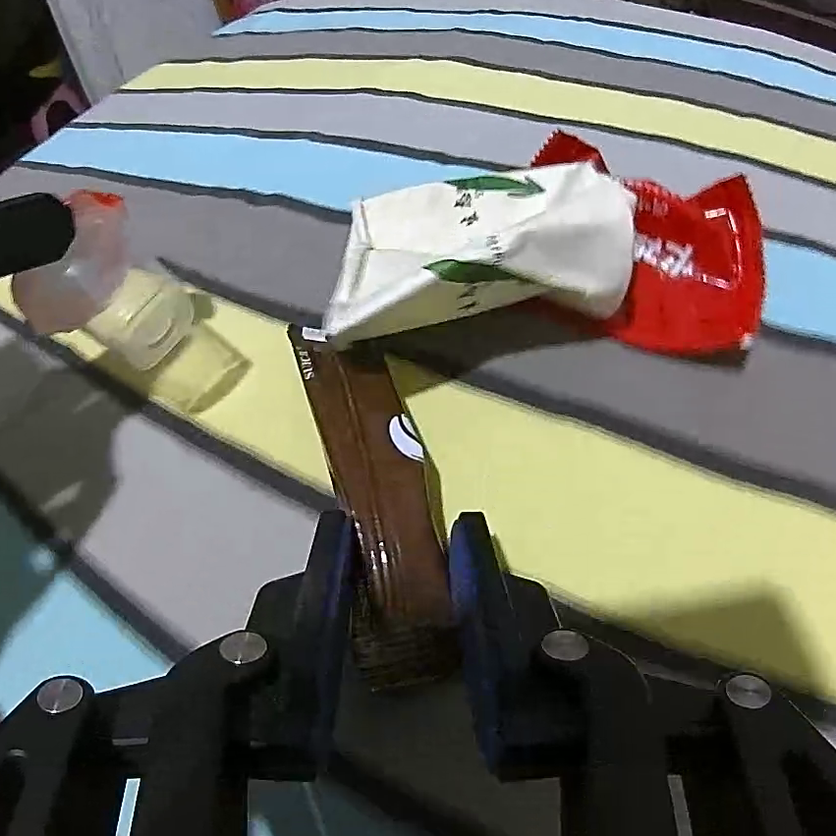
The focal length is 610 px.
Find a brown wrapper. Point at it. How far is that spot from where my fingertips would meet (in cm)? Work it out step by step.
Where the fingertips would meet: pixel (400, 547), depth ≈ 12.9 cm
Brown wrapper: pixel (368, 446), depth ≈ 13.2 cm
Ahead = object depth − fingertip depth = 13.2 − 12.9 = 0.3 cm
Right of the fingertips ≈ -0.7 cm
Down from the fingertips ≈ -2.2 cm
Straight-line distance = √(ahead² + right² + down²) = √(0.3² + (-0.7)² + (-2.2)²) = 2.3 cm
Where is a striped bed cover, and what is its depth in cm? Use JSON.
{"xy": [643, 507], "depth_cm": 13.1}
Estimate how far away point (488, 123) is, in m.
0.260
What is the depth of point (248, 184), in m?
0.258
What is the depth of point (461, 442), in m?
0.152
